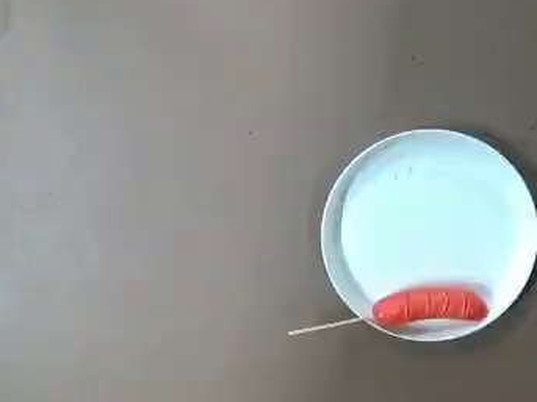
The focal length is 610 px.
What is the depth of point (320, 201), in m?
0.539
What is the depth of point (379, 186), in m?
0.529
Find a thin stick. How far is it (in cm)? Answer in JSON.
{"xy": [349, 321], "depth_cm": 54.7}
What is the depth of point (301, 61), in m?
0.525
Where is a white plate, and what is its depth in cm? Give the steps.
Position in the image: (429, 205)
Edges: (429, 130), (429, 340)
Apparent size = 340 - 130 = 210 px
Real size ≈ 18.2 cm
Depth = focal length * real size / apparent size = 610 * 18.2 / 210 = 52.9 cm
